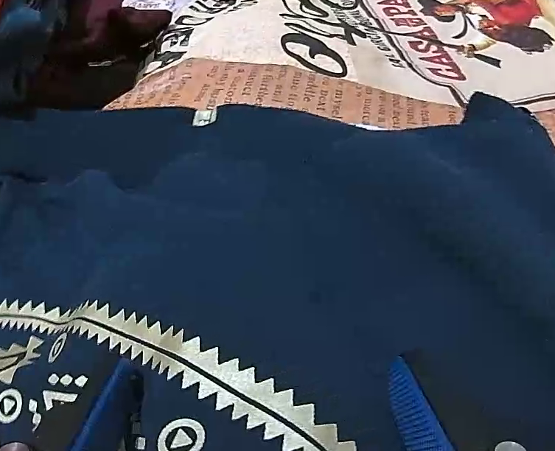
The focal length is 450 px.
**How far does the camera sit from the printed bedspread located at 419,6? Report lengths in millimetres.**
457 millimetres

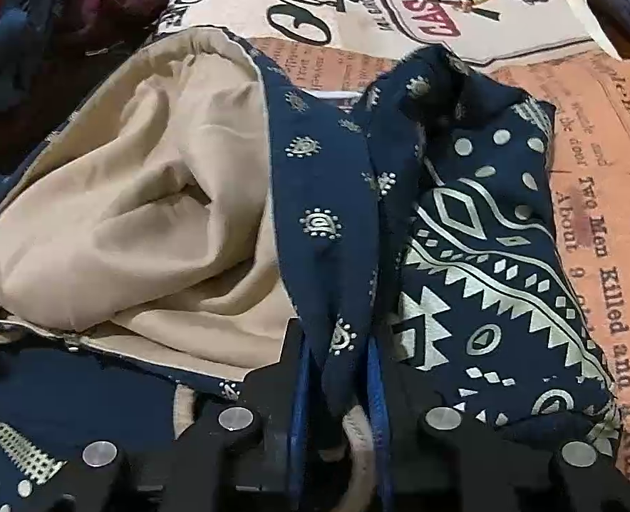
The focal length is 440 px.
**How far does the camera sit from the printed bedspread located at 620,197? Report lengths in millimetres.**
162 millimetres

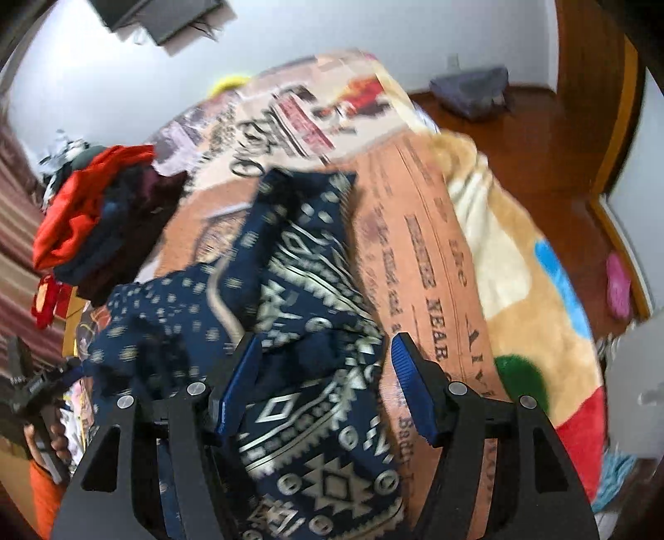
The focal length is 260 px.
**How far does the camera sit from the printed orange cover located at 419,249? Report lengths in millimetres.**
165 millimetres

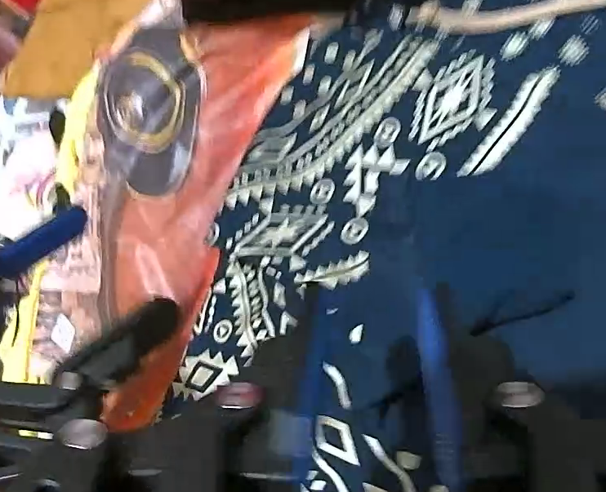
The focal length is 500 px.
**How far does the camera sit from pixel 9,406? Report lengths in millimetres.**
120 millimetres

